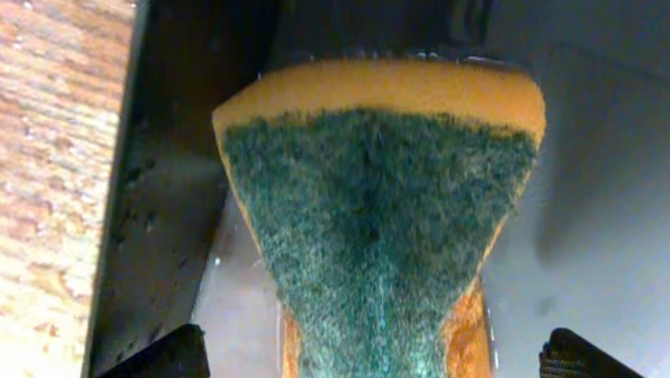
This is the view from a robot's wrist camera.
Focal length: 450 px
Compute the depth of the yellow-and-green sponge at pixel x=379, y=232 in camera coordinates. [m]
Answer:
0.070
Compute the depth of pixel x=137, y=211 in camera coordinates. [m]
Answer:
0.066
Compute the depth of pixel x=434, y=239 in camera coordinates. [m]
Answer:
0.069
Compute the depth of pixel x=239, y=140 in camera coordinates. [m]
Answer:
0.068
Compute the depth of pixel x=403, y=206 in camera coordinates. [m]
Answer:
0.067
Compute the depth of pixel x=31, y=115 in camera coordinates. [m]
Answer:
0.100
